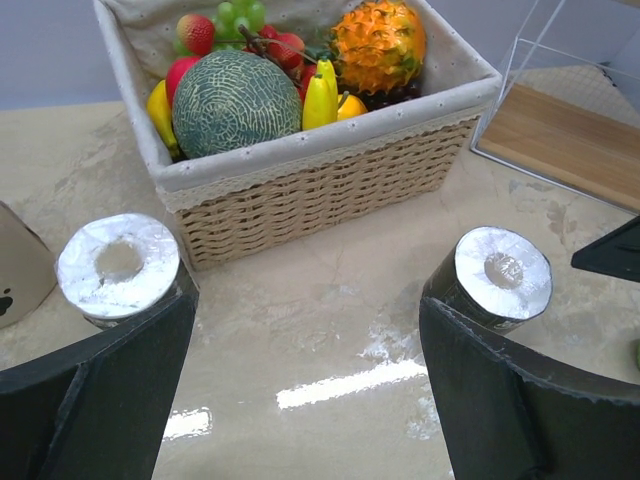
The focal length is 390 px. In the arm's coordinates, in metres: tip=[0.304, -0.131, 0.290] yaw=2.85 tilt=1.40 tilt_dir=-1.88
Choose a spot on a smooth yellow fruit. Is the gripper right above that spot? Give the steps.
Smooth yellow fruit: at (158, 109)
Spot straight below the gripper: (288, 416)
Offset right in the image ≈ -0.159 m
Offset up in the image ≈ 0.297 m
Image right, in the arm's axes = (cos(yaw), sin(yaw)) = (cos(2.85), sin(2.85)) = (-0.958, 0.287)
Image up, in the arm's axes = (-sin(yaw), cos(yaw)) = (-0.287, -0.958)
Move = offset right × image right + offset up × image up = -0.159 × (-0.958, 0.287) + 0.297 × (-0.287, -0.958) = (0.067, -0.330) m
New position = tip + move = (0.304, -0.131) + (0.067, -0.330) = (0.371, -0.461) m
Distance to move = √(0.067² + (-0.330)²) = 0.337 m
Lined up (within 0.02 m)? 0.337 ≥ 0.02, so no
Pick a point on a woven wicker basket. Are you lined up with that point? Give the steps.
Woven wicker basket: at (241, 202)
Spot straight below the gripper: (288, 416)
Offset right in the image ≈ -0.054 m
Offset up in the image ≈ 0.171 m
Image right, in the arm's axes = (cos(yaw), sin(yaw)) = (cos(2.85), sin(2.85)) = (-0.958, 0.287)
Image up, in the arm's axes = (-sin(yaw), cos(yaw)) = (-0.287, -0.958)
Move = offset right × image right + offset up × image up = -0.054 × (-0.958, 0.287) + 0.171 × (-0.287, -0.958) = (0.003, -0.179) m
New position = tip + move = (0.304, -0.131) + (0.003, -0.179) = (0.307, -0.310) m
Distance to move = √(0.003² + (-0.179)²) = 0.179 m
Lined up (within 0.02 m)? 0.179 ≥ 0.02, so no
